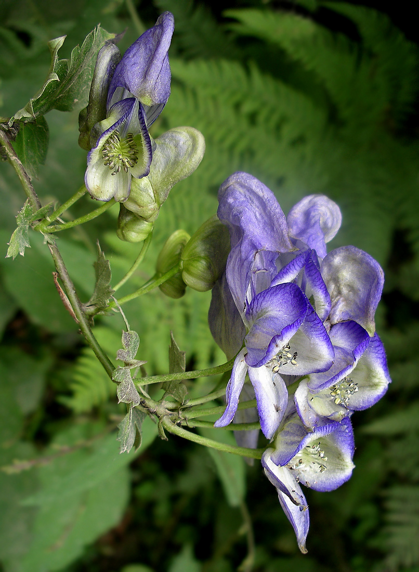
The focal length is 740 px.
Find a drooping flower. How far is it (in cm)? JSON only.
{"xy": [131, 115], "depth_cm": 15.2}
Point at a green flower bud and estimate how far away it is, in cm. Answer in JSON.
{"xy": [97, 95], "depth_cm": 15.4}
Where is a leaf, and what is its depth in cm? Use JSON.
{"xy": [66, 77], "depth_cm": 16.3}
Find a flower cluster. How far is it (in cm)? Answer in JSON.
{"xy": [298, 338], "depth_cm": 14.5}
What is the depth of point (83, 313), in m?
0.16
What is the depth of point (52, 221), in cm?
15.4
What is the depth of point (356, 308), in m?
0.16
